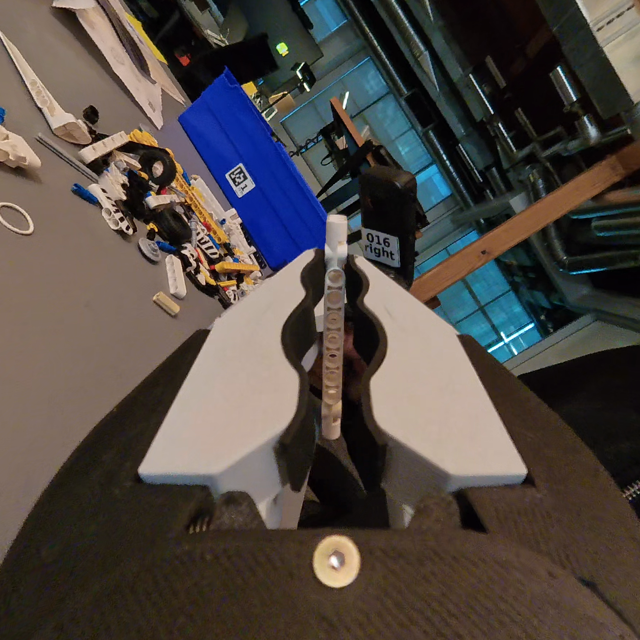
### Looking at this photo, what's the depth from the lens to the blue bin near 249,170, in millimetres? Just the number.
547

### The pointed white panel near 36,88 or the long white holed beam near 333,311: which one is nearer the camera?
long white holed beam

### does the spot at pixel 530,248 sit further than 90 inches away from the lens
yes

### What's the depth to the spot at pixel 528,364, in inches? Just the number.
152.4

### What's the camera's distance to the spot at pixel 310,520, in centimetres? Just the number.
27.8

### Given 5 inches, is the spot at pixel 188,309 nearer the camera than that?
no

